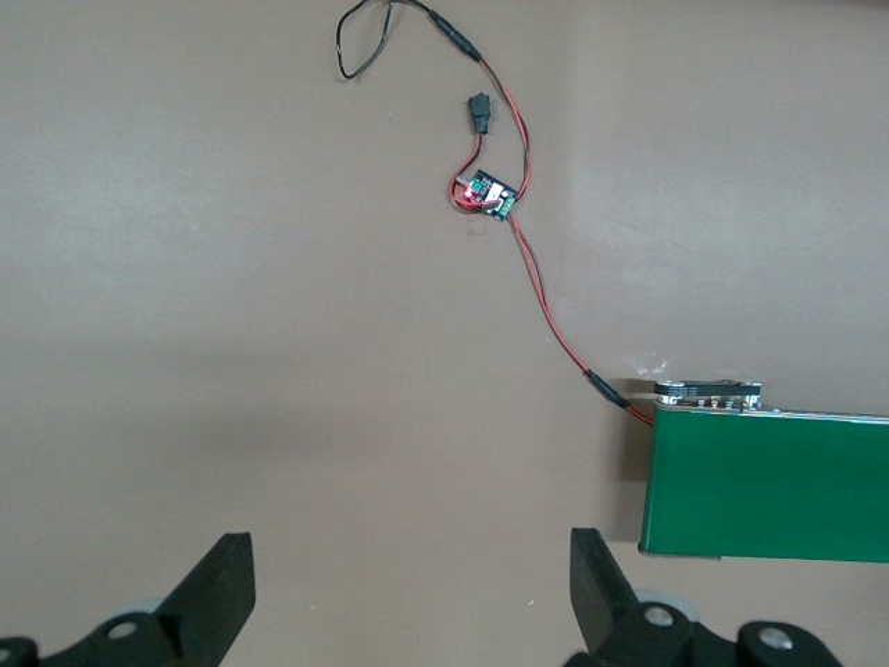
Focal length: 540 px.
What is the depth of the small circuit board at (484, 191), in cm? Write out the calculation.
Physical size ~ 4.9 cm
Edge pixels: (470, 183), (510, 207)
Size in the image = sqrt((510 - 470)**2 + (207 - 183)**2) = 47 px
Distance = focal length * physical size / size in the image = 540 * 4.9 / 47 = 56.3 cm
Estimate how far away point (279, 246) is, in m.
0.571
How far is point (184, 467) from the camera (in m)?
0.595
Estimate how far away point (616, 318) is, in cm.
58.8
